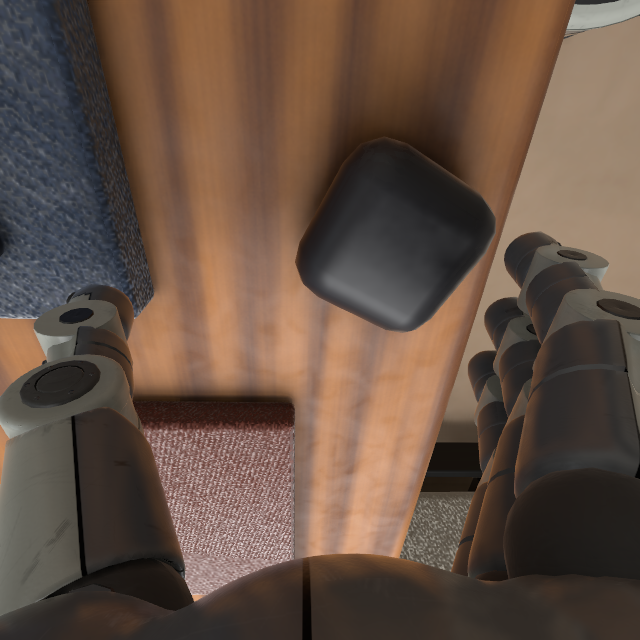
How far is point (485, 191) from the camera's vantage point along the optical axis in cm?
20.0

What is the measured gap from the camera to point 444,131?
0.602 ft

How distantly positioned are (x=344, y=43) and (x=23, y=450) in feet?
0.643

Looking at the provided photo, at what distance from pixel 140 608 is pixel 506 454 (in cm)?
8.4

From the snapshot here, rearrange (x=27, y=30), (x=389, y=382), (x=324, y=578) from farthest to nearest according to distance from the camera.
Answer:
1. (x=389, y=382)
2. (x=27, y=30)
3. (x=324, y=578)

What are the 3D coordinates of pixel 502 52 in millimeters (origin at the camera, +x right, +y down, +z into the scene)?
(87, -128, 167)

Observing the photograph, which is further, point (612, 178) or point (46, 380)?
point (612, 178)

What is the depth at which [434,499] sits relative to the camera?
1.186 m

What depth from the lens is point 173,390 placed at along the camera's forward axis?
0.272m

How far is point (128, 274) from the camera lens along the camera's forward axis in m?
0.190

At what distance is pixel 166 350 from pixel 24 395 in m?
0.169

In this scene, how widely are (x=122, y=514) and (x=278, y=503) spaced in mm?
271

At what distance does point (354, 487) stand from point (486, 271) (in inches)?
9.47

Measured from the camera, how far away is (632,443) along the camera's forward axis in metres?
0.048

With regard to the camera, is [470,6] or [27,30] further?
[470,6]

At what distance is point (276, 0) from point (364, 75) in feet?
0.162

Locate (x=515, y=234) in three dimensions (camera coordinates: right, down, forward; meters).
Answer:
(0.579, -0.253, 1.032)

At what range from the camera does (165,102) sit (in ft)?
0.569

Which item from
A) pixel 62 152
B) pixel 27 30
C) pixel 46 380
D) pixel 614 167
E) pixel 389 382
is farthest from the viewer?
pixel 614 167

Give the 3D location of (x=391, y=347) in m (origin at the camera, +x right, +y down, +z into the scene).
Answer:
(0.053, 0.020, 0.256)

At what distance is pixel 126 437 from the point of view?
84 mm

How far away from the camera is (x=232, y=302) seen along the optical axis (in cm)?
23.3

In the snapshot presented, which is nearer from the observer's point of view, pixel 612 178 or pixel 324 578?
pixel 324 578
